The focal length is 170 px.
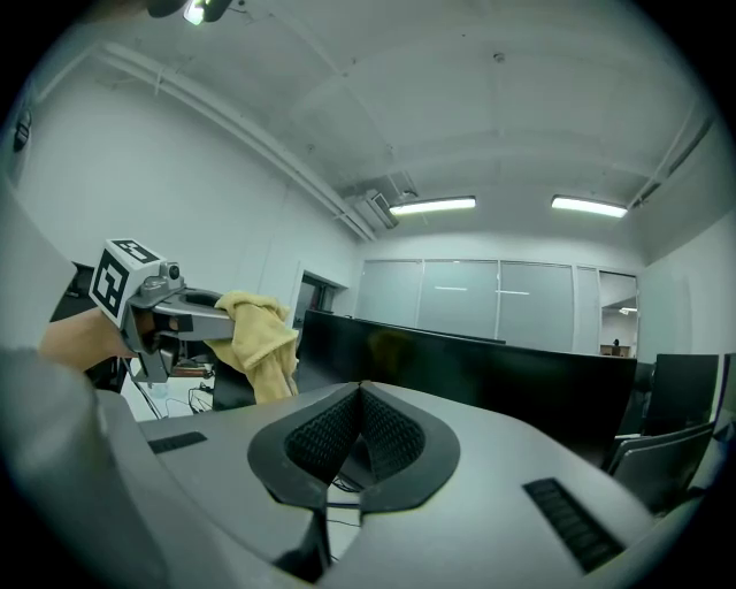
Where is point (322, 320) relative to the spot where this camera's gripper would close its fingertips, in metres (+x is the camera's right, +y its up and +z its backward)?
(-0.091, -0.003, -0.273)

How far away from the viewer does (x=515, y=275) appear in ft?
6.74

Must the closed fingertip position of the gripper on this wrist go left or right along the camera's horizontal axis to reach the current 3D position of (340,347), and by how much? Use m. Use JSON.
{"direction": "left", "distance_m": 0.044}

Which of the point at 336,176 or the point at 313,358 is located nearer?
the point at 313,358

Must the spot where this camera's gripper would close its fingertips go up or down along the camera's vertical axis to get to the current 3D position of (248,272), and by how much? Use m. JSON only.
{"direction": "up", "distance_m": 0.335}

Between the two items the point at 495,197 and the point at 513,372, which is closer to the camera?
the point at 513,372

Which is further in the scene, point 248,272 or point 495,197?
point 495,197

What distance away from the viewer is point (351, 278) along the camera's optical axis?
3493mm

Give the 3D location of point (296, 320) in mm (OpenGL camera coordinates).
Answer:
(-1202, -426, -2837)

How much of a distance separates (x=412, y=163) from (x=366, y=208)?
1031mm

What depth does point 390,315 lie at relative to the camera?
294.9 cm

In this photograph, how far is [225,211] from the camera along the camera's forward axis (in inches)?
59.38

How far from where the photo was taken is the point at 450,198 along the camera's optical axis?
192.5 centimetres

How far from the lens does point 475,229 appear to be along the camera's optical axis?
96.72 inches

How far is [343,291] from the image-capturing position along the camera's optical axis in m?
3.53

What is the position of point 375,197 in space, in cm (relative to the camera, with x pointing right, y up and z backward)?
(14.2, 153.2, -249.2)

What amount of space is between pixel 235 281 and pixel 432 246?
2.92 m

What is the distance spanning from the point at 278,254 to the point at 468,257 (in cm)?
279.2

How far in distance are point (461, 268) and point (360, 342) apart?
2681 millimetres

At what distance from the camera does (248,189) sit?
5.494 feet

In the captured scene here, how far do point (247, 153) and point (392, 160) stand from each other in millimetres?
1987

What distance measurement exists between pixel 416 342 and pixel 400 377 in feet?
0.21

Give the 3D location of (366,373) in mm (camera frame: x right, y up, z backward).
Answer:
(0, -138, -292)

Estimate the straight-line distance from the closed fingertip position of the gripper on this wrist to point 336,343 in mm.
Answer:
248

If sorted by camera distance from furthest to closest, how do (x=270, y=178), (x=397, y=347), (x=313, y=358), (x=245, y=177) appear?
(x=270, y=178)
(x=245, y=177)
(x=313, y=358)
(x=397, y=347)

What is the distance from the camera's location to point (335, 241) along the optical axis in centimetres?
303.9

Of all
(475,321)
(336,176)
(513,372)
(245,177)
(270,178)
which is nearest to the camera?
(513,372)
